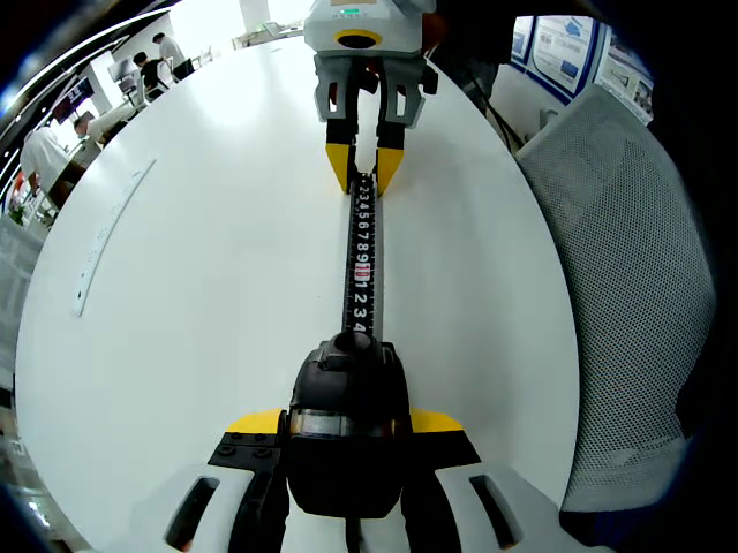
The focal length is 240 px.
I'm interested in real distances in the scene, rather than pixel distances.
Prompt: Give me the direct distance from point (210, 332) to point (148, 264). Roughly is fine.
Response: 132 millimetres

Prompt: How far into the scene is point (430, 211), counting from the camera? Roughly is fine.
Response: 204 millimetres

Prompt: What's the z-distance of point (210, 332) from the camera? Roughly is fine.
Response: 165 millimetres

